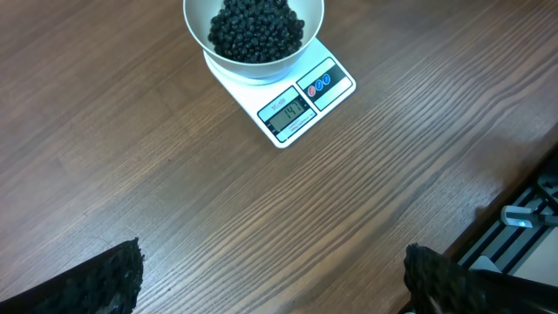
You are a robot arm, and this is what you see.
### How far is the point at (323, 180) from me, looking through this camera? A rough figure will do.
roughly 0.40 m

### What's the distance to the point at (316, 96) from the camera position? A rough figure will do.
roughly 0.40 m

### Depth reading at the point at (85, 216)? A rough figure will do.
roughly 0.37 m

### Tell me how far into the scene the point at (323, 143) sits, measured from the camera. A rough figure will do.
roughly 0.41 m

